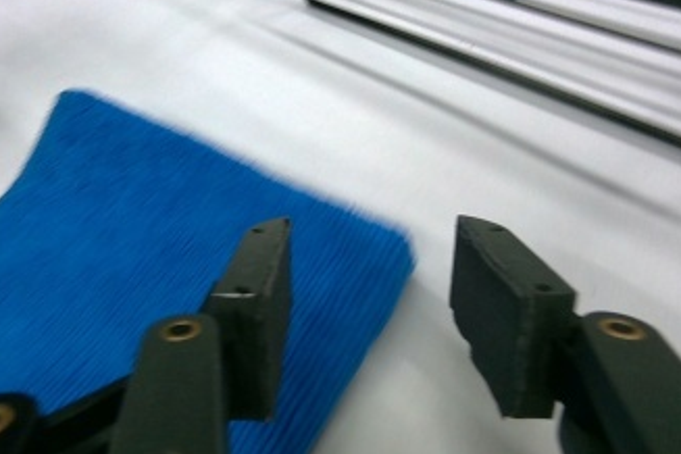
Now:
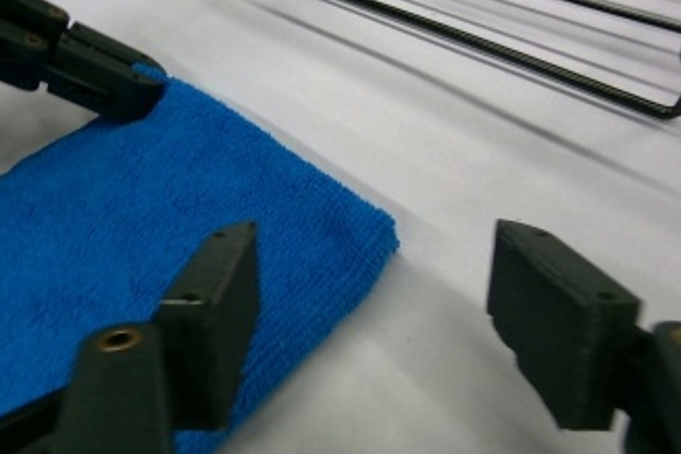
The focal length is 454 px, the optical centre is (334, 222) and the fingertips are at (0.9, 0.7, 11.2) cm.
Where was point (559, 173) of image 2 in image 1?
[631, 233]
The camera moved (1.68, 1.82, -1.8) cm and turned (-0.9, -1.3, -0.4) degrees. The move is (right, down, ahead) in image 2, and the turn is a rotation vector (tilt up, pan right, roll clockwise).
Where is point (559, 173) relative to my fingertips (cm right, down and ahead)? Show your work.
In image 1: (631, 233)
Lens distortion: small
With the camera's turn undone = (631, 233) rotated by (0.9, 1.3, 0.4) degrees = (646, 228)
Shift in x = 646 - 559 = 87 px
Pixels from centre = 646 - 334 = 312 px
Depth = (focal length · move right - pixels from centre · move ahead) / shift = (454 · 1.68 - 312 · (-1.8)) / 87 = (762.72 - (-561.6)) / 87 = 1324.32 / 87 = 15.2 cm
Right of the camera = (x - centre x) · depth / focal length = (559 - 334) · 15.2 / 454 = 7.5 cm
Down from the camera = (y - centre y) · depth / focal length = (173 - 222) · 15.2 / 454 = -1.6 cm
From the fingertips = (right, down, depth) - fingertips = (7.5, -1.6, 15.2) - (0.9, 0.7, 11.2) = (6.6, -2.3, 4.0) cm
Is that point where the fingertips would close? no
